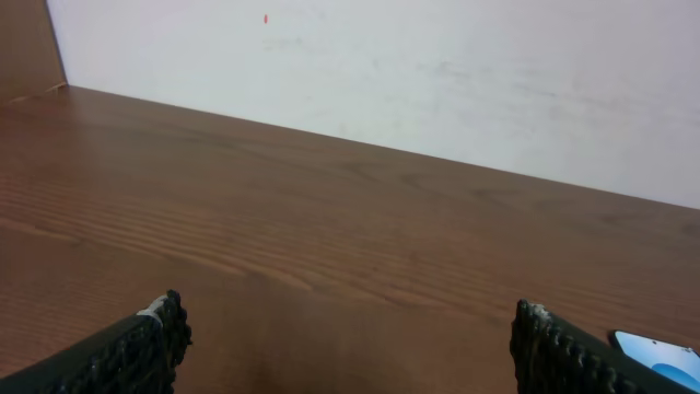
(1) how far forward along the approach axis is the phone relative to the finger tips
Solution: 144 millimetres
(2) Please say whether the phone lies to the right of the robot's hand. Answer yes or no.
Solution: yes
